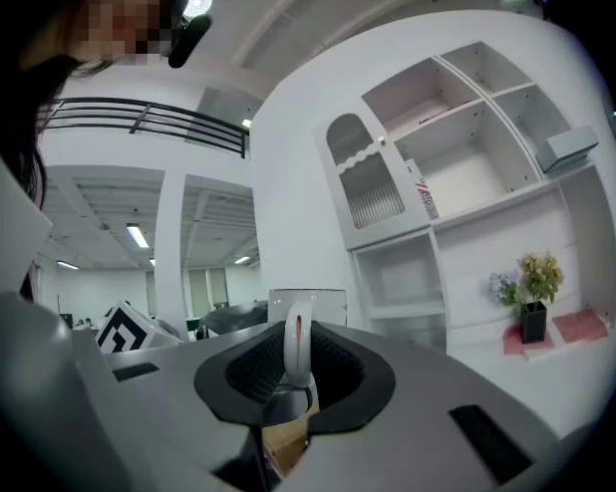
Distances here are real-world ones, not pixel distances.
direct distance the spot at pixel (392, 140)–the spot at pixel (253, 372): 648 mm
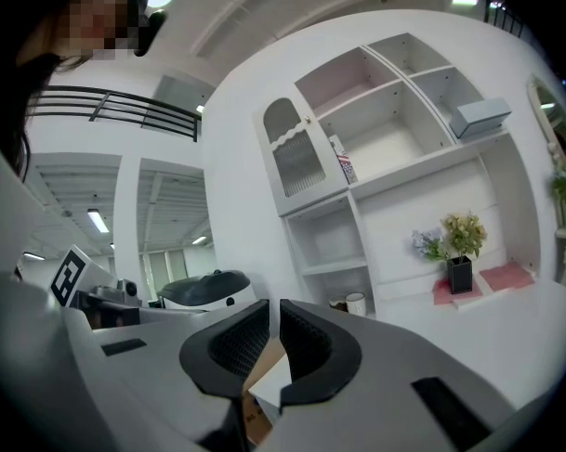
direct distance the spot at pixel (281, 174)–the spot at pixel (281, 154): 96 mm
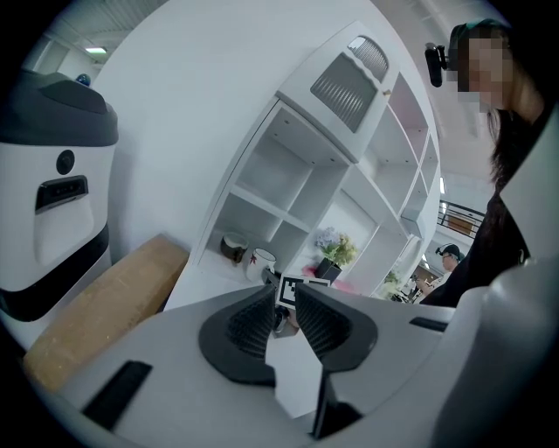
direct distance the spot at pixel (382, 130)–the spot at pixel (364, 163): 211 mm
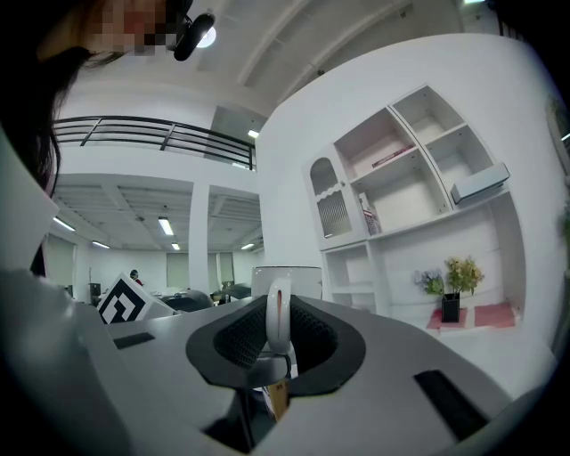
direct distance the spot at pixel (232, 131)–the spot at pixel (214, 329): 4573 mm
